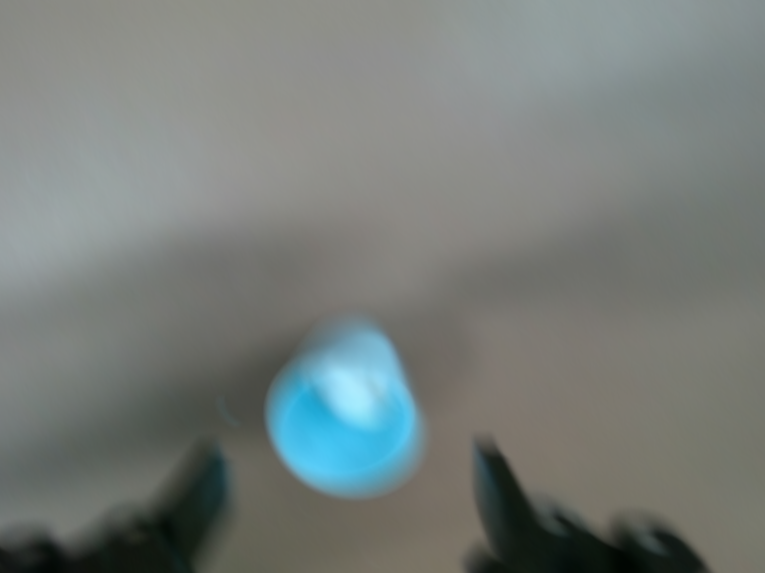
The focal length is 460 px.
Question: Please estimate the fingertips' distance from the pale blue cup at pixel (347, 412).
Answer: 13.3cm

